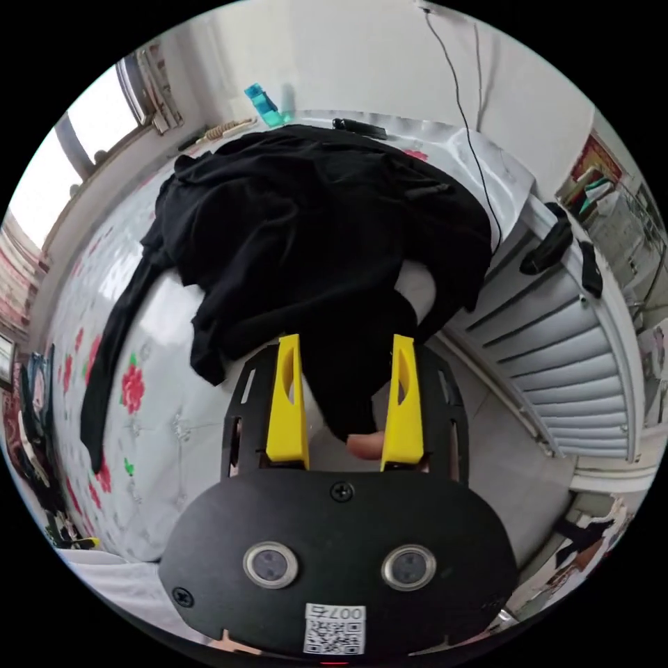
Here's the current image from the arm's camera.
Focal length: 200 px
Prompt: From the spot at (439, 408), how far is the spot at (249, 449)?
(A) 0.075 metres (B) 0.037 metres (C) 0.019 metres (D) 0.152 metres
Response: A

Prompt: Which is closer to the camera if you compare the spot at (436, 416) and the spot at (229, 487)?
(A) the spot at (436, 416) (B) the spot at (229, 487)
Response: B

Prompt: farther from camera: the spot at (439, 408) than the spot at (411, 500)?
(A) Yes (B) No
Response: A

